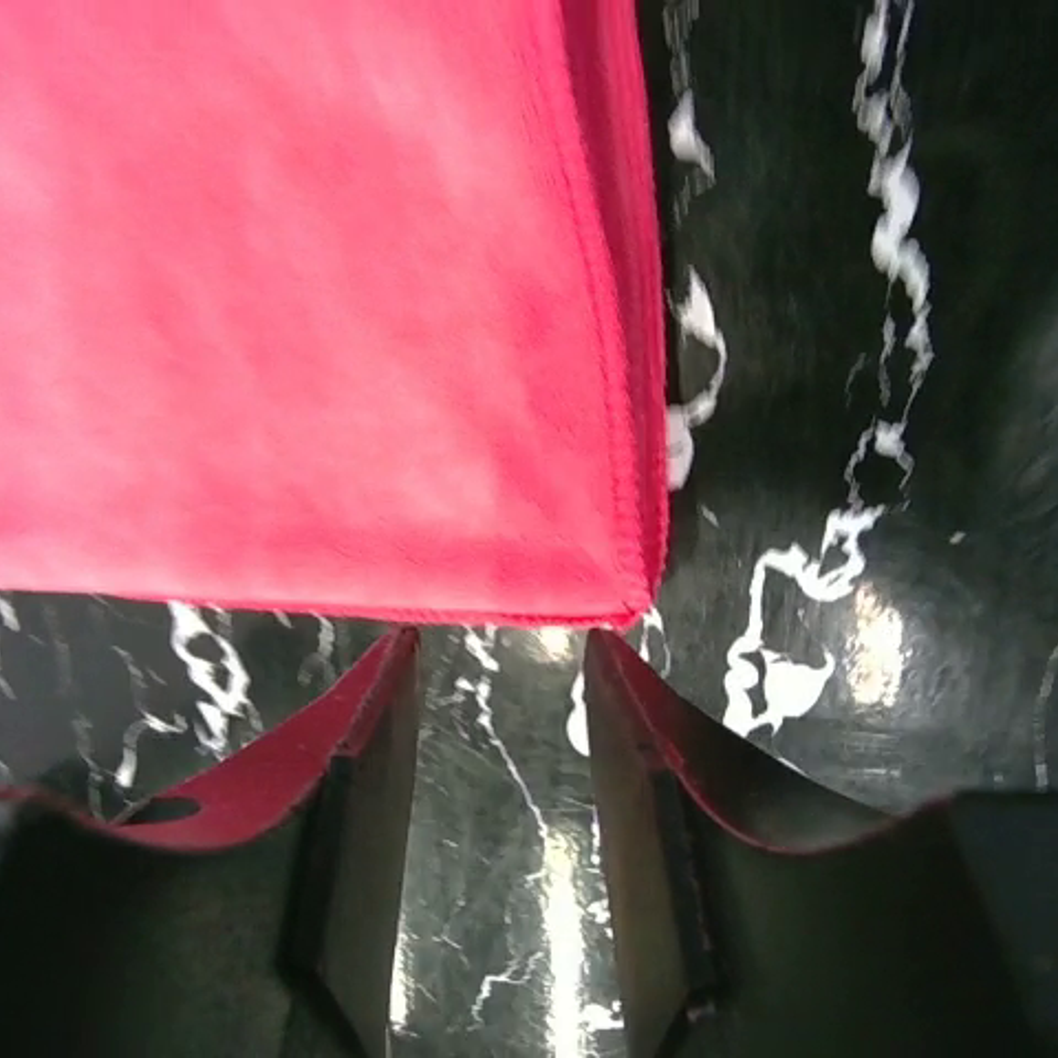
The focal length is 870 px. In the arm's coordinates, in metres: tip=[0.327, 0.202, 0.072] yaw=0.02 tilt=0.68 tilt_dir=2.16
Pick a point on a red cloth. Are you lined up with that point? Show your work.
Red cloth: at (234, 303)
Spot straight below the gripper: (592, 563)
Gap right in the image ≈ -0.092 m
Gap up in the image ≈ 0.055 m
Image right, in the arm's axes = (cos(yaw), sin(yaw)) = (cos(0.02), sin(0.02)) = (1.000, 0.020)
Image up, in the arm's axes = (-sin(yaw), cos(yaw)) = (-0.020, 1.000)
Move = gap right × image right + gap up × image up = -0.092 × (1.000, 0.020) + 0.055 × (-0.020, 1.000) = (-0.093, 0.053) m
Target = tip + move = (0.327, 0.202) + (-0.093, 0.053) = (0.234, 0.255) m
Length of the move = √((-0.093)² + 0.053²) = 0.107 m
Lined up (within 0.02 m)? 0.107 ≥ 0.02, so no
